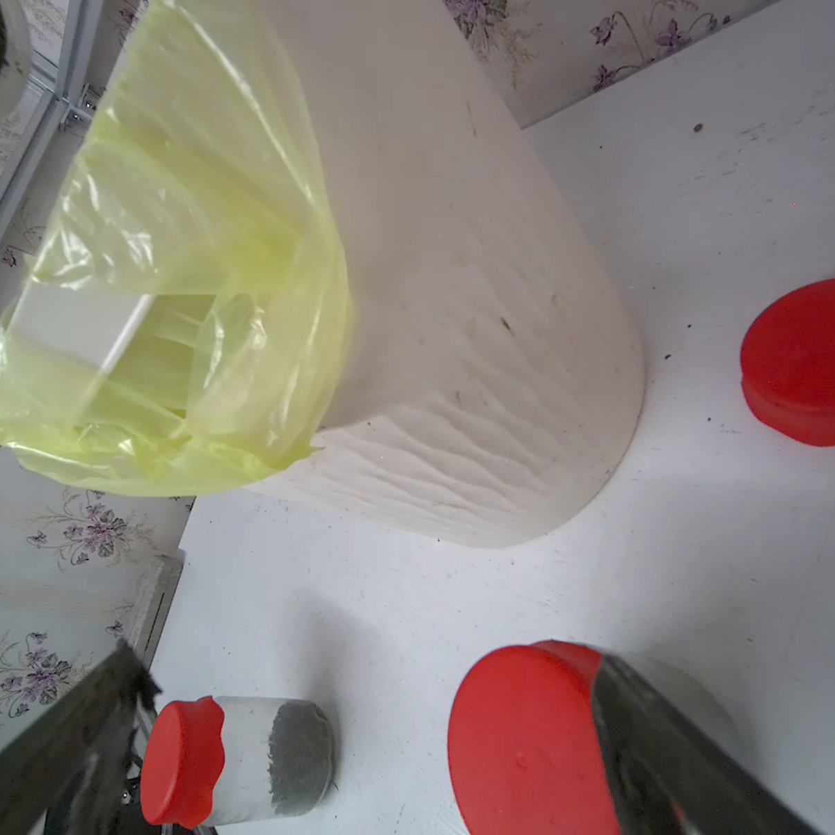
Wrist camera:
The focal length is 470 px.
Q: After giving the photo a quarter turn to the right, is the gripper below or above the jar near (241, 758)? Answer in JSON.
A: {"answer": "below"}
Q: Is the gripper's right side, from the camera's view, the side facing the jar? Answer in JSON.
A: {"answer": "no"}
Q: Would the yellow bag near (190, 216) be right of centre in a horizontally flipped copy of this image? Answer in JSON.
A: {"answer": "yes"}
